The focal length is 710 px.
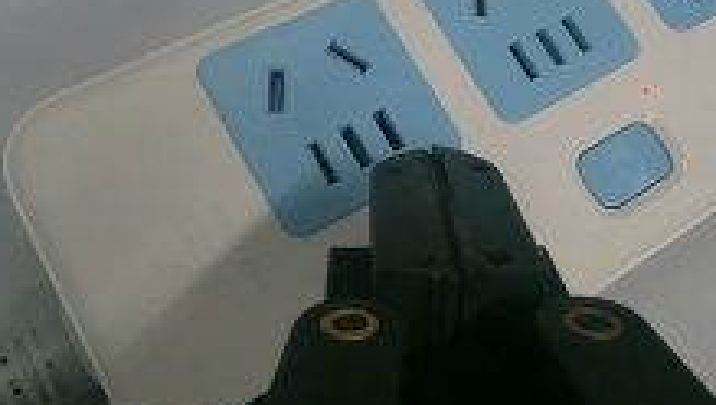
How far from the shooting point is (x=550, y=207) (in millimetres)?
119

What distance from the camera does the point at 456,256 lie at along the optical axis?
0.257 ft

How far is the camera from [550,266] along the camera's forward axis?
0.083 m

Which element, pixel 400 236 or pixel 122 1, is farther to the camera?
pixel 122 1

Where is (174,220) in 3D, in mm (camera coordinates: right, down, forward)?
(-28, 3, 107)

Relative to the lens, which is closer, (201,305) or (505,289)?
(505,289)

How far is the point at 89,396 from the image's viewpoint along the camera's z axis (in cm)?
12.2

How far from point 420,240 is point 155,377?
4.6 centimetres

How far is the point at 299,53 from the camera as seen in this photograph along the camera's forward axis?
117mm

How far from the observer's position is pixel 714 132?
129 mm

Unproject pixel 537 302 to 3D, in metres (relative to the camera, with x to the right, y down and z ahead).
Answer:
(0.019, 0.011, 0.076)

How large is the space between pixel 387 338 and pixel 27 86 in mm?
103

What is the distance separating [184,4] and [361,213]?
6.7cm

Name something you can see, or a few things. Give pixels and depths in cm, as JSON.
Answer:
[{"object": "power strip", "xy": [452, 80], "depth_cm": 12.1}]

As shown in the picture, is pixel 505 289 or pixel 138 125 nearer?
pixel 505 289

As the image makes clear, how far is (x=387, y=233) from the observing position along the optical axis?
0.082m

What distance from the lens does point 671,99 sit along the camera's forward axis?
12.9 cm
